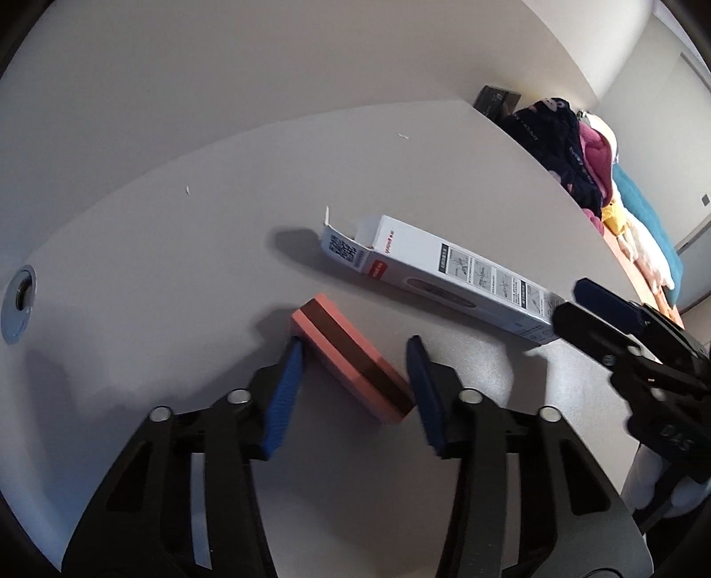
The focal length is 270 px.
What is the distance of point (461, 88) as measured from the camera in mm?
307

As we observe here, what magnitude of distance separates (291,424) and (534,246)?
0.232 metres

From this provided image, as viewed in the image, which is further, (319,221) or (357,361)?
(319,221)

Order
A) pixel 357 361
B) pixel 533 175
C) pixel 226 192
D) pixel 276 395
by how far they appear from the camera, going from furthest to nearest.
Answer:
pixel 533 175 > pixel 226 192 > pixel 357 361 > pixel 276 395

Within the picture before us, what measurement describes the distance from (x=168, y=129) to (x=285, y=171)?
0.098 meters

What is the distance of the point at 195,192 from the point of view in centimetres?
15.3

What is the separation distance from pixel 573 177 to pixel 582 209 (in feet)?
0.217

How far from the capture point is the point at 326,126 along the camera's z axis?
21.3 centimetres

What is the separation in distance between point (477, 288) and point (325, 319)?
80mm

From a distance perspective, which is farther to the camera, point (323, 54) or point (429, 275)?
point (323, 54)

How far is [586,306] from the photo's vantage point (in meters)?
0.132

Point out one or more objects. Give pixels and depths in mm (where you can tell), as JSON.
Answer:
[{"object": "salmon-pink block", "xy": [351, 363], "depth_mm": 109}, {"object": "white carton", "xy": [440, 276], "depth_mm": 133}, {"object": "grey worktop", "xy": [147, 249], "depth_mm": 127}, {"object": "round grommet", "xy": [18, 303]}]

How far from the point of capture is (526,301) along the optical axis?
0.138m

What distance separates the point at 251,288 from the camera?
134mm

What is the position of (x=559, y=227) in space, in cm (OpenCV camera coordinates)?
(22.3, -6.1, 23.6)

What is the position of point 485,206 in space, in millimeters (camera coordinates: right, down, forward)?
(111, -66, 211)

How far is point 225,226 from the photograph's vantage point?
0.147 m

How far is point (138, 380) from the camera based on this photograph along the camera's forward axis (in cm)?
9.6
